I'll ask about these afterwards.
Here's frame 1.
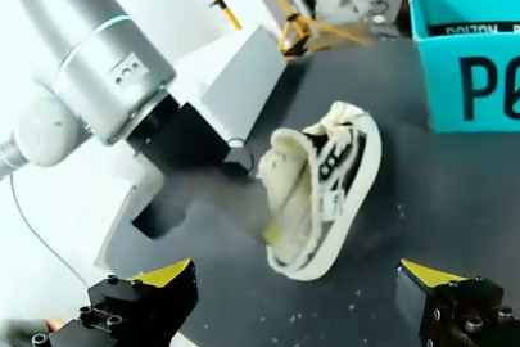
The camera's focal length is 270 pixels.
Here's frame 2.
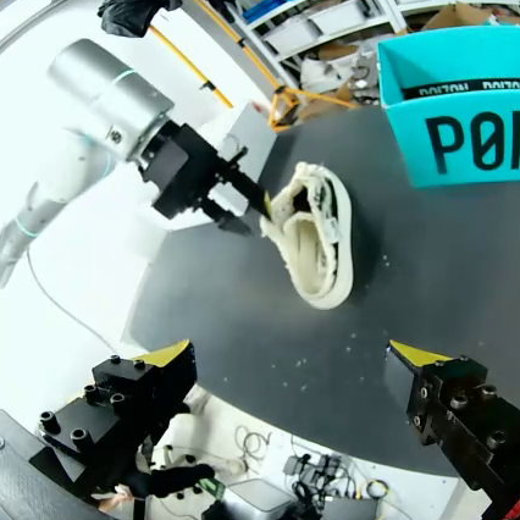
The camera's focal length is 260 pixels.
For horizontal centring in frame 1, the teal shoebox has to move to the left.
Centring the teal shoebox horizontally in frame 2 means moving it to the left.
